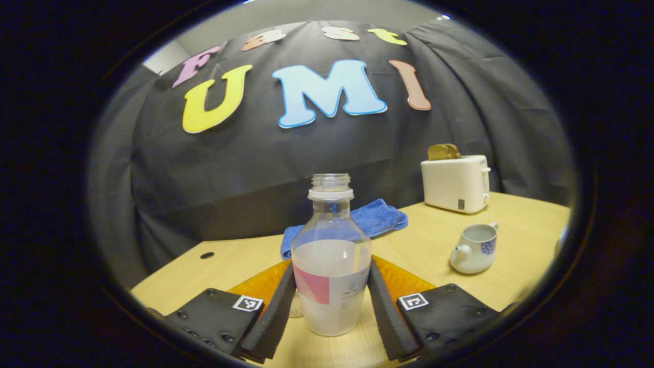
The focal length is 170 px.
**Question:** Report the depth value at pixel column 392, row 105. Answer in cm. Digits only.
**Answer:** 54.1

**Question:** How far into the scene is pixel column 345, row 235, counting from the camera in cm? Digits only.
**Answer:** 10.6

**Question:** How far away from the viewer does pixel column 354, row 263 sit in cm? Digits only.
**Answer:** 9.8

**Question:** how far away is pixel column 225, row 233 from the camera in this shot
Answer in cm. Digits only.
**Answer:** 53.5

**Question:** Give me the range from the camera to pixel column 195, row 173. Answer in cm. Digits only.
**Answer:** 49.0

